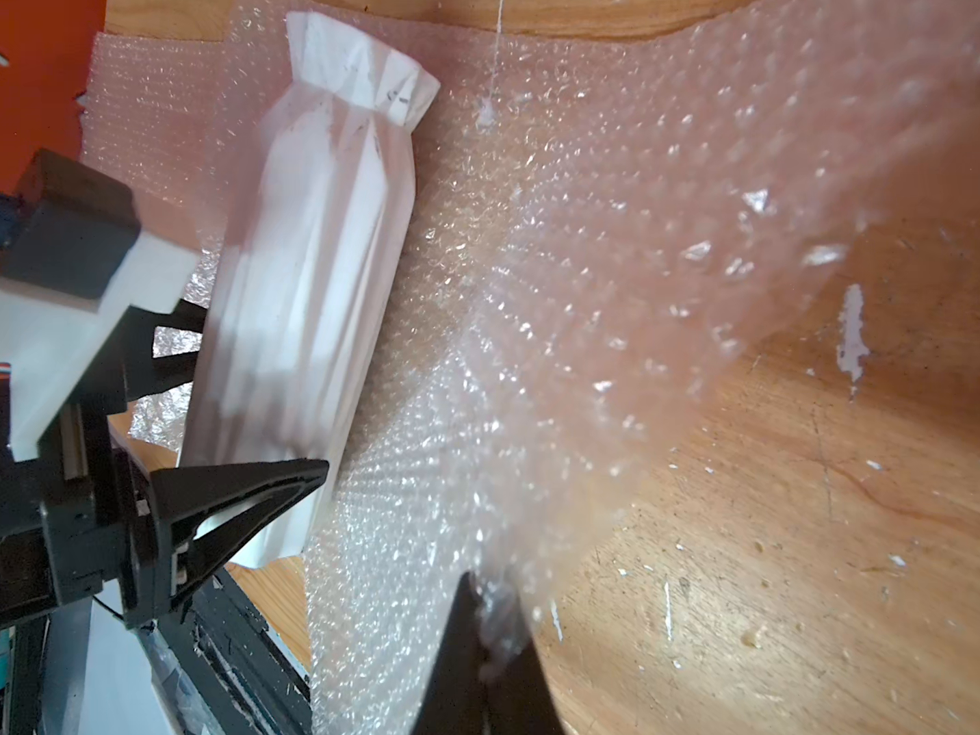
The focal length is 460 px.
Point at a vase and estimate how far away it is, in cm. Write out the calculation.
Location: (328, 217)
Edges: (217, 271), (382, 317)
Size in the image = √((382 - 217)² + (317 - 271)²) = 171 px
Physical size ≈ 8.1 cm
Depth = focal length · physical size / size in the image = 460 · 8.1 / 171 = 21.8 cm
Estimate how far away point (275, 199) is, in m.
0.210
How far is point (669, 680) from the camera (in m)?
0.179
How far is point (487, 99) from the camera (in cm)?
22.5
